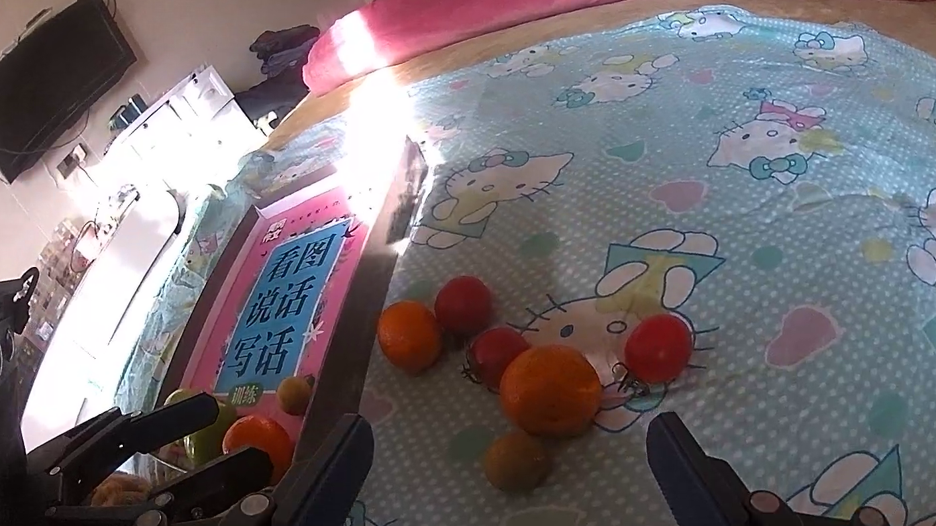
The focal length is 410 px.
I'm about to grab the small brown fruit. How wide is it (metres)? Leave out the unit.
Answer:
0.026
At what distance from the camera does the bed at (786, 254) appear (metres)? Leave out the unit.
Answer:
0.177
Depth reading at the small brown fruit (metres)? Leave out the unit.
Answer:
0.158
